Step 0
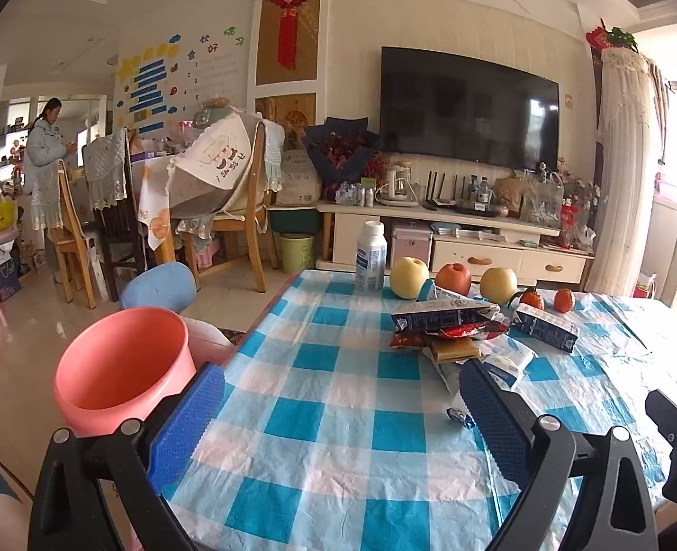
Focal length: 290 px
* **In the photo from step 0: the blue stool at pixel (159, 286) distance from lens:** 61cm
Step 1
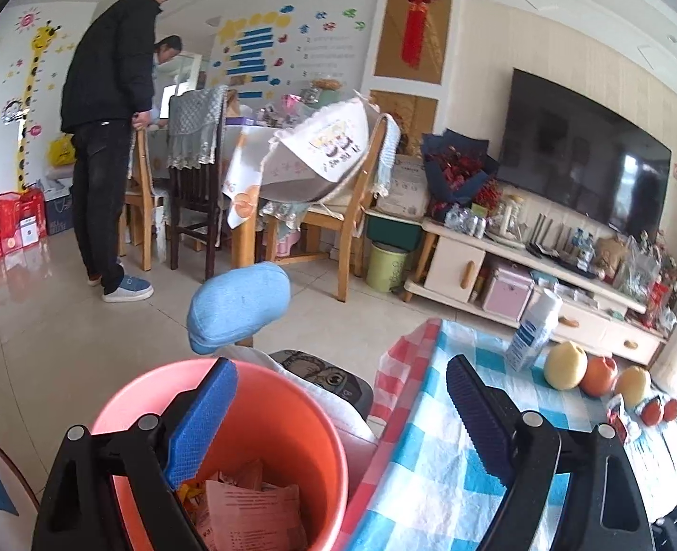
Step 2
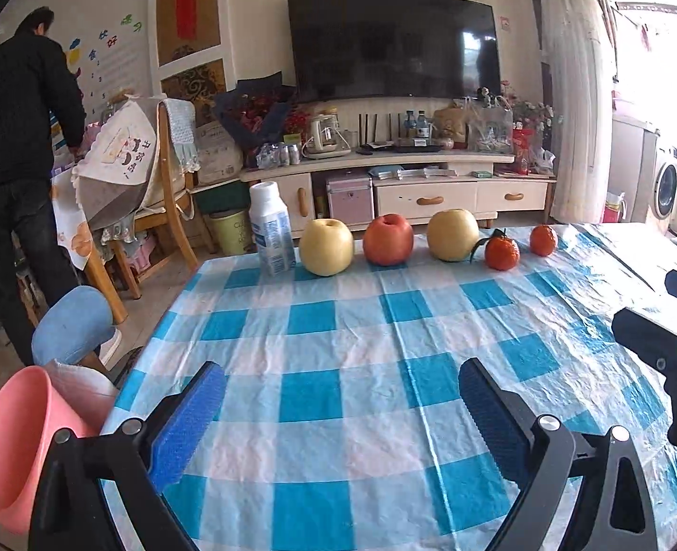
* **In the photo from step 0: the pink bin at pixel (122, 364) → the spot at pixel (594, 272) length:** 228cm
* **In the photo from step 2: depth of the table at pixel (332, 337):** 31cm
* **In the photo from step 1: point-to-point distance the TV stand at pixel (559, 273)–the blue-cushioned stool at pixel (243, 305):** 143cm
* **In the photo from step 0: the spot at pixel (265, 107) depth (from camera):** 164cm
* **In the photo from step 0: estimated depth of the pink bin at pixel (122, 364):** 35cm
